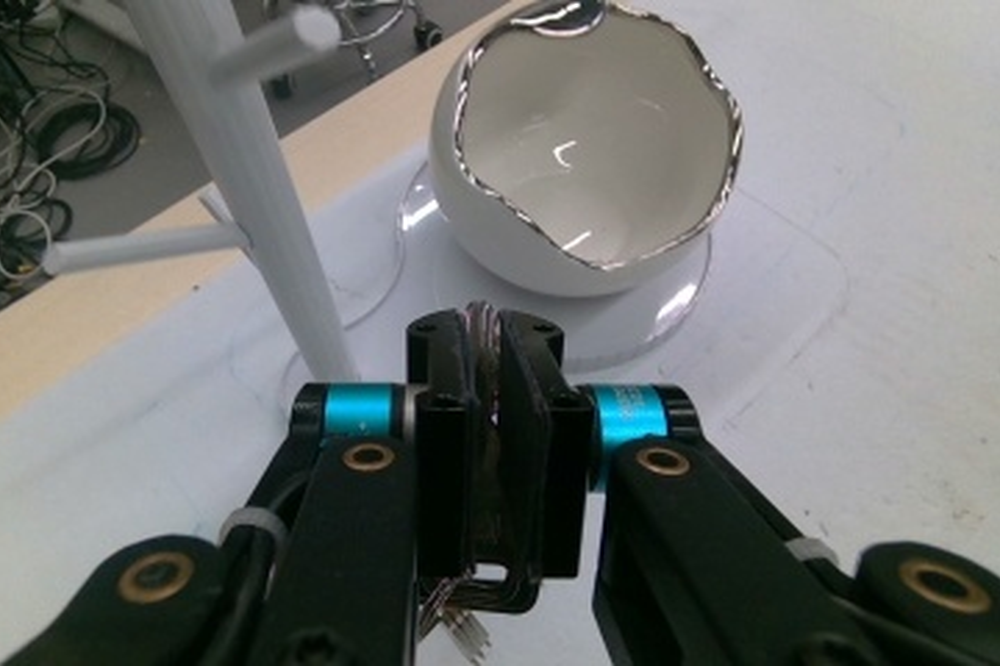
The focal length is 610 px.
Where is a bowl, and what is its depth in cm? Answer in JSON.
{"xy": [584, 145], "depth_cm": 31.9}
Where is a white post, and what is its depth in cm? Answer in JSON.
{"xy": [190, 34], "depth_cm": 12.0}
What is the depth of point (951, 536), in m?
0.254
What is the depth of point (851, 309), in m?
0.309
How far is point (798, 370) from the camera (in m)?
0.294
